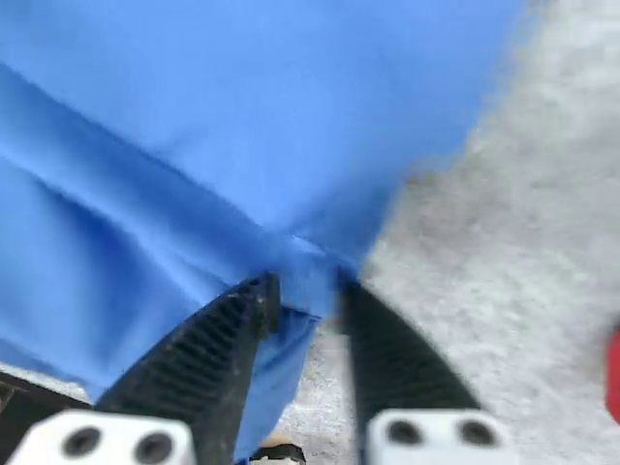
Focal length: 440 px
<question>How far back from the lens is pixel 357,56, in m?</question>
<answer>About 0.096 m from the camera.</answer>
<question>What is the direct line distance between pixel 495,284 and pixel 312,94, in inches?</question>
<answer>Around 3.5 in, point to point.</answer>
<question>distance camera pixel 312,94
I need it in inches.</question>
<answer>Maybe 4.1 in.</answer>
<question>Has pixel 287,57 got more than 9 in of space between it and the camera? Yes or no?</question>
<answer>No</answer>
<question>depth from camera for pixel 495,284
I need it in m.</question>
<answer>It's 0.146 m away.</answer>
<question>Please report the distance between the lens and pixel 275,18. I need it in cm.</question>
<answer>Approximately 9.3 cm.</answer>
